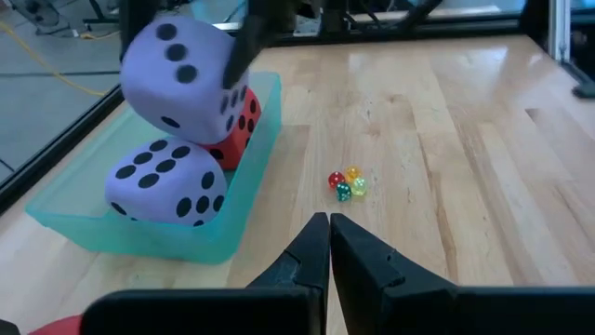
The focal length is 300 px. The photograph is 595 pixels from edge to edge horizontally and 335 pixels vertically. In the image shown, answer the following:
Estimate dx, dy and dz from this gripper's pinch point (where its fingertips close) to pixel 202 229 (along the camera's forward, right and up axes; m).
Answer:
(0.124, -0.086, -0.026)

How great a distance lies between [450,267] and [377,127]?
0.670 ft

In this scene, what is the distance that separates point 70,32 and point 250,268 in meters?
4.99

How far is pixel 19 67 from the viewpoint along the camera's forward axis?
3102mm

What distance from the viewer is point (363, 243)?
7.9 cm

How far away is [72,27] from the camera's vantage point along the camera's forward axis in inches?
154.13

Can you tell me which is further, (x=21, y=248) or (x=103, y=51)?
(x=103, y=51)

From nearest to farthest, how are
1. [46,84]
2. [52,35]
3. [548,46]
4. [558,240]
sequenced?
[558,240], [548,46], [46,84], [52,35]

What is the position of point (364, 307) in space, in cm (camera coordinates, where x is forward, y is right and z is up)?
(6.7, 1.5, -3.1)

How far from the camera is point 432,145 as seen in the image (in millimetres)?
366

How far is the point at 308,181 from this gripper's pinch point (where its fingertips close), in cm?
23.5

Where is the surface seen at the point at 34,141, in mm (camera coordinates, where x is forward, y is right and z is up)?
(2052, -1825, 200)

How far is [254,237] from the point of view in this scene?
298mm

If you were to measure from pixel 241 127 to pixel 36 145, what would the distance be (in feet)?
7.83

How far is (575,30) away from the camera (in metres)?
0.55

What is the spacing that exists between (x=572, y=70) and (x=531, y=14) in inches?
5.92

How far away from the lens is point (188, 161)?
0.875 ft

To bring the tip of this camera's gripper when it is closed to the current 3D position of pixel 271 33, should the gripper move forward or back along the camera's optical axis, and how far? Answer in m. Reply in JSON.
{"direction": "forward", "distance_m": 0.122}

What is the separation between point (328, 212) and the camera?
1.018ft

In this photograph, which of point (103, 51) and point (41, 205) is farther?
point (103, 51)

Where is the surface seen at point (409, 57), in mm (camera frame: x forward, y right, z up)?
(540, 198, 205)

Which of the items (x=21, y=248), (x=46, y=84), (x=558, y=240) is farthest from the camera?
(x=46, y=84)

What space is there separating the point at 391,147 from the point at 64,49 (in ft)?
14.19

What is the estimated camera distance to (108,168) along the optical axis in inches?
14.03

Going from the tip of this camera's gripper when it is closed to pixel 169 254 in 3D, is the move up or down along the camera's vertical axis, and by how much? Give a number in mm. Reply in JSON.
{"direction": "down", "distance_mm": 59}

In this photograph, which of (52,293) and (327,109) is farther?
(327,109)

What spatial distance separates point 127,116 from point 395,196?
343 mm
